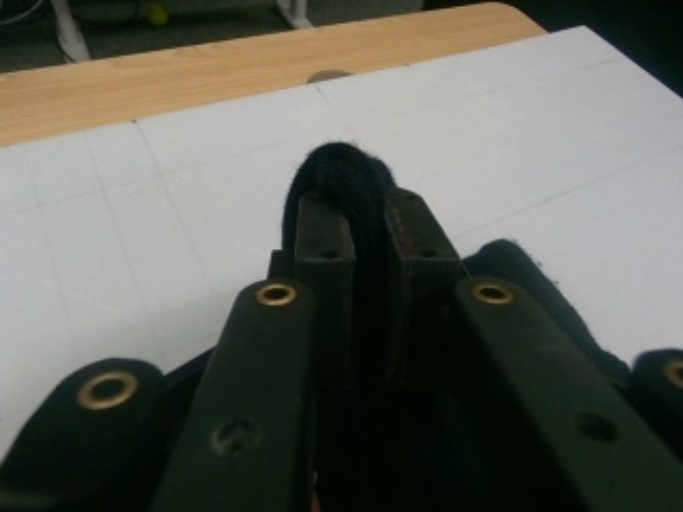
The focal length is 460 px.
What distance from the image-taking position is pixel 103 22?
4.735ft

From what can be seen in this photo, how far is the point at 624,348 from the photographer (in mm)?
229

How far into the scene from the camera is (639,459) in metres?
0.05

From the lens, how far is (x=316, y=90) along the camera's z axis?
0.32 m

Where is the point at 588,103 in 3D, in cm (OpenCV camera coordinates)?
(18.7, -11.6, 35.3)

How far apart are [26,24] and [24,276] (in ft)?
5.20

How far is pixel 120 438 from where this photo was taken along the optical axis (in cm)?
5.2

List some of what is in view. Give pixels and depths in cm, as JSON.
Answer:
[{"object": "dark cloth", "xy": [340, 178], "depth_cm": 10.5}]

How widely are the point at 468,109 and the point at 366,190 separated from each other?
0.26 m

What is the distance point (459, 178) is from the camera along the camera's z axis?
28.4 cm

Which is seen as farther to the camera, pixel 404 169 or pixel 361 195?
pixel 404 169

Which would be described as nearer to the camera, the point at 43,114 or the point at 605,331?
the point at 605,331

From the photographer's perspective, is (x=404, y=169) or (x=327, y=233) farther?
(x=404, y=169)

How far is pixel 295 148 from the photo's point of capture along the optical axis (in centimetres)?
27.7

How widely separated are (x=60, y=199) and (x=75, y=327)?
0.08 metres

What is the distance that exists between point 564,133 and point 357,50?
17.6cm

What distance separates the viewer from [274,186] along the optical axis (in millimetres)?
257

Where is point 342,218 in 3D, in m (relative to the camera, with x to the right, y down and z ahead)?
(0.000, -0.008, 0.100)
